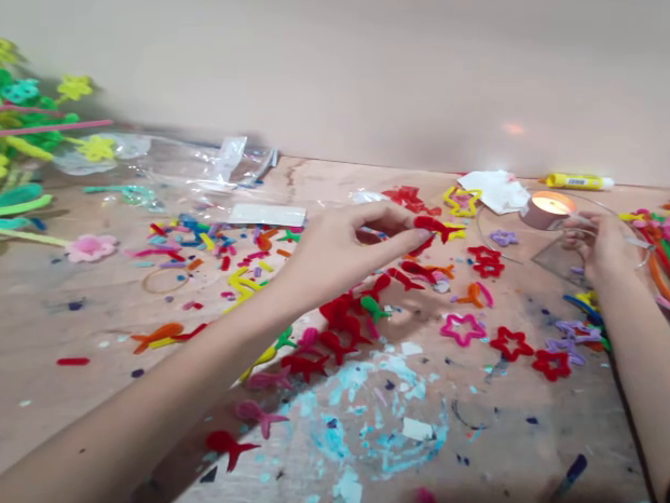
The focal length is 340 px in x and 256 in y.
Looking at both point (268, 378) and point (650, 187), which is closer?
point (268, 378)

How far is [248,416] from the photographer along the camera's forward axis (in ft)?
0.982

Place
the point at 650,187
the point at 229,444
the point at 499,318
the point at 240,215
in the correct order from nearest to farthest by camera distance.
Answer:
the point at 229,444 → the point at 499,318 → the point at 240,215 → the point at 650,187

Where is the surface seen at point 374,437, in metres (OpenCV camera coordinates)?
(0.034, 0.190, 0.283)

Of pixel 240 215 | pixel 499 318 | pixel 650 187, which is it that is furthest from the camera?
pixel 650 187

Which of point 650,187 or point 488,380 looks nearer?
point 488,380

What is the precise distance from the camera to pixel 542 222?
43.8cm

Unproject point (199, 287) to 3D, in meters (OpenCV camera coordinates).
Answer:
(-0.134, 0.047, 0.396)

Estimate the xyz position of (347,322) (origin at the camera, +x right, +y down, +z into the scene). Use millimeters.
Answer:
(16, 92, 351)

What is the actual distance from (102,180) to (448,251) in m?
0.467

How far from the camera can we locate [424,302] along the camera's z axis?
366mm

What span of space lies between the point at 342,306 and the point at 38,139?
1.627 ft

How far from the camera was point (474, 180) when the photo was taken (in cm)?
50.5

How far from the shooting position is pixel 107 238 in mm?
432

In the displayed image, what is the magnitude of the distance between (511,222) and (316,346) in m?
0.339

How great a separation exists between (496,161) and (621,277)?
0.332 metres

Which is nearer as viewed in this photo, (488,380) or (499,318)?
(488,380)

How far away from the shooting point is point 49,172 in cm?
52.6

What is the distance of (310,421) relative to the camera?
29.5 centimetres

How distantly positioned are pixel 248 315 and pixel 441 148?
48.5 cm

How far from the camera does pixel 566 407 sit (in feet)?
0.932

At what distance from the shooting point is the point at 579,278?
0.380 metres

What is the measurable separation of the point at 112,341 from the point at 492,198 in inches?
19.26
